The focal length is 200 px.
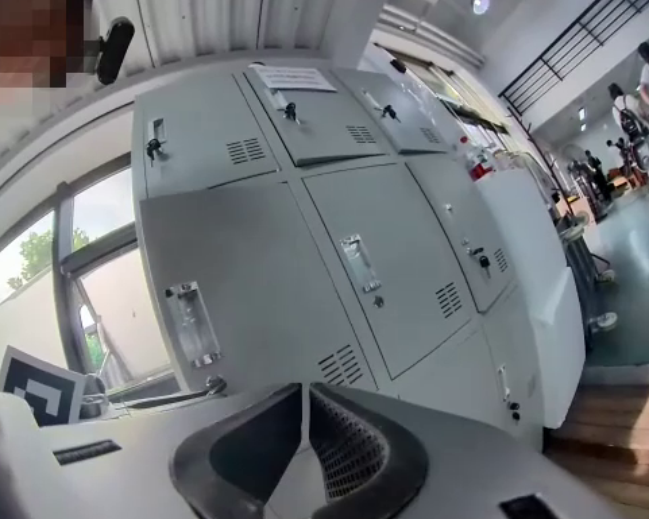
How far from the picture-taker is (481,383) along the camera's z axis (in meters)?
0.376

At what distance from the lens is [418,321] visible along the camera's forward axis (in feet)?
1.226

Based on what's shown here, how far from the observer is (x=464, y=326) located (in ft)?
1.332

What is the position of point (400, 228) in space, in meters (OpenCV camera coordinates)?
(0.161, -0.068, 0.428)

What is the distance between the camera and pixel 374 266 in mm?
381

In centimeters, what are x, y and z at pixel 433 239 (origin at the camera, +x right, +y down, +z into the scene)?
(25.3, -5.0, 45.0)

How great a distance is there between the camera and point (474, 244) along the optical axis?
1.577ft

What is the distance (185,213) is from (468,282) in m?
0.621

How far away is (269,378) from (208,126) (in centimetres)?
52.7

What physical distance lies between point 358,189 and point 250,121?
0.959 ft

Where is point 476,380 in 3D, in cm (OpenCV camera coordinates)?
(36.8, 27.5, 37.5)

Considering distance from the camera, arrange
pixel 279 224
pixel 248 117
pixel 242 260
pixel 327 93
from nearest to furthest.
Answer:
pixel 242 260
pixel 279 224
pixel 248 117
pixel 327 93

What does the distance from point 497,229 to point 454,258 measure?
0.940 ft

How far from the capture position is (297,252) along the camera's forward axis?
1.136ft

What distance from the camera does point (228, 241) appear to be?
318 millimetres

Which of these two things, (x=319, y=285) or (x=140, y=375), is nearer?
(x=319, y=285)

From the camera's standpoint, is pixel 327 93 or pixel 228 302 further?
pixel 327 93

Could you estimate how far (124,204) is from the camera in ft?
3.093

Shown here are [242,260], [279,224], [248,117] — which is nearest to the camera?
[242,260]

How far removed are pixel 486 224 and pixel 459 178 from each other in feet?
0.532

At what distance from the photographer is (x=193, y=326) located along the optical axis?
0.261 metres

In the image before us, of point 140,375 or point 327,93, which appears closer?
point 327,93

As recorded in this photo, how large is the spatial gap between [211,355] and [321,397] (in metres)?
0.251
